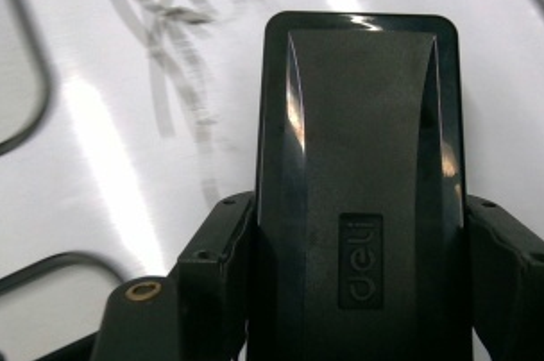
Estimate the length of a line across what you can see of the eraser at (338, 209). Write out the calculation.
Physical size ≈ 4.2 cm
Endpoints: (256, 209), (462, 209)
Size in the image = 462 - 256 = 206 px
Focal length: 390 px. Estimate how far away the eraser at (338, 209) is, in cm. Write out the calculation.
Distance = focal length · physical size / size in the image = 390 · 4.2 / 206 = 8.0 cm
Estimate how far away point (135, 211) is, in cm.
11.6
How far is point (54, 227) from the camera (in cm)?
11.4
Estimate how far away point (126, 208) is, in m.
0.116
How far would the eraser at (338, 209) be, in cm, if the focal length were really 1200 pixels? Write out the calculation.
Distance = focal length · physical size / size in the image = 1200 · 4.2 / 206 = 24.5 cm
